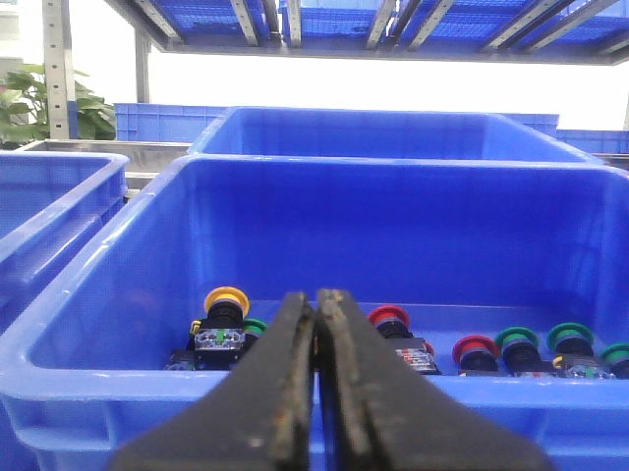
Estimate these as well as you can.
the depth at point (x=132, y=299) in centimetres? 31.2 cm
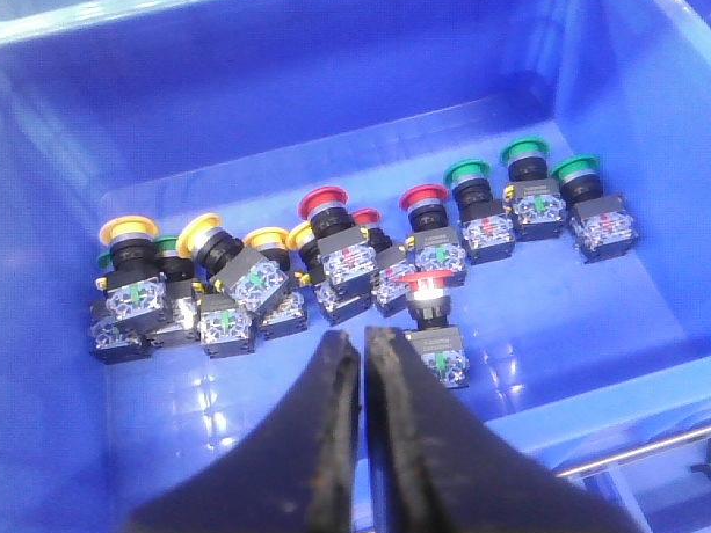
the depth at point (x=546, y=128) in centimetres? 49.2 cm
